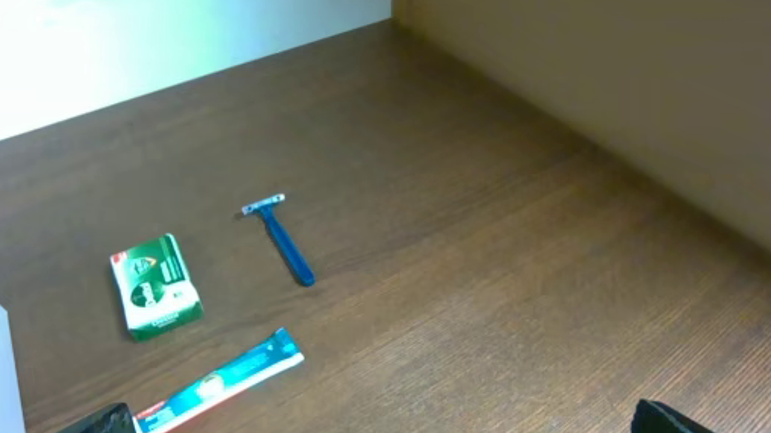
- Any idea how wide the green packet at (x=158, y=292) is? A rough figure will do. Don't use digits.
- Six centimetres
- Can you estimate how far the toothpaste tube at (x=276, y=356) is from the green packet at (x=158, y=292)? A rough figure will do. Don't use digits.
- Eleven centimetres
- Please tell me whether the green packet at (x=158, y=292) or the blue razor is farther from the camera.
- The blue razor
